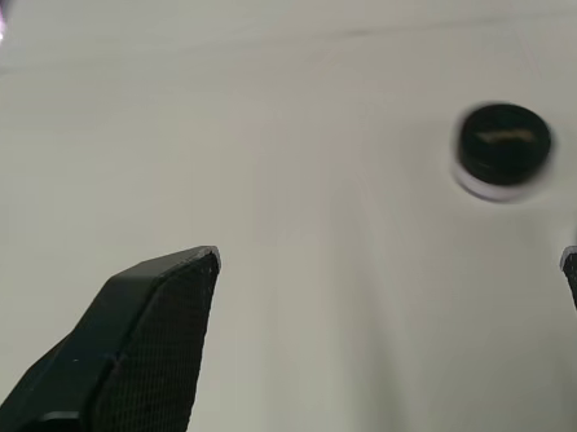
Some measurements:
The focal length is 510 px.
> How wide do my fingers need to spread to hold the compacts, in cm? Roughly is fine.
5 cm
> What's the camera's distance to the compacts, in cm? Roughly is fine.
27 cm
